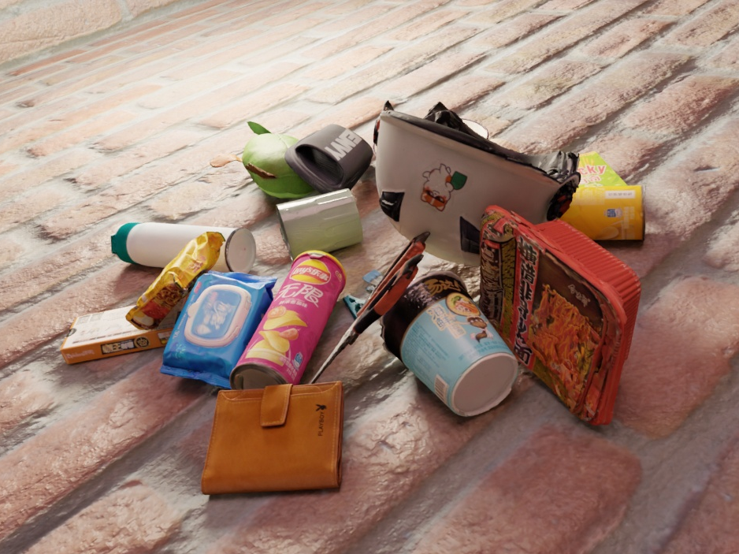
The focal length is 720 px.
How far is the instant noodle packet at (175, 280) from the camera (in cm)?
89.8
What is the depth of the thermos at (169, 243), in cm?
104.1
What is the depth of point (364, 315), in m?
0.716
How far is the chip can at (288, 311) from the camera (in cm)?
82.1
